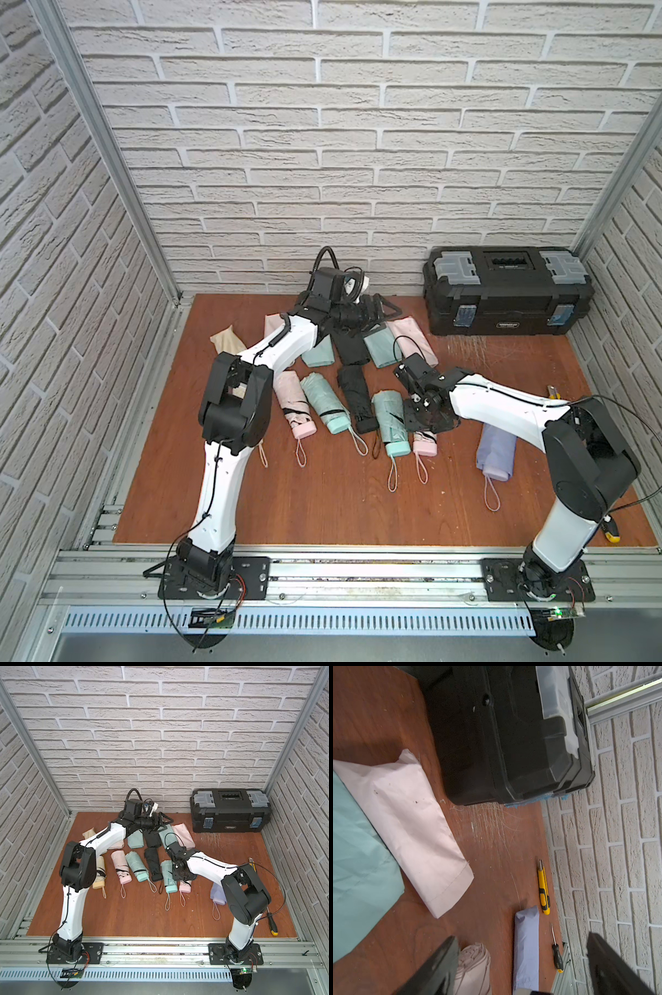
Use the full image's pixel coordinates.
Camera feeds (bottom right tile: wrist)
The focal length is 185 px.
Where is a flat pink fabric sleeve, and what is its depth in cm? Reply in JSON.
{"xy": [402, 826], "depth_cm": 20.1}
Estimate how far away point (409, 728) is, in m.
0.234
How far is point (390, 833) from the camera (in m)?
0.189
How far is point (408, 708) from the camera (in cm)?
23.5
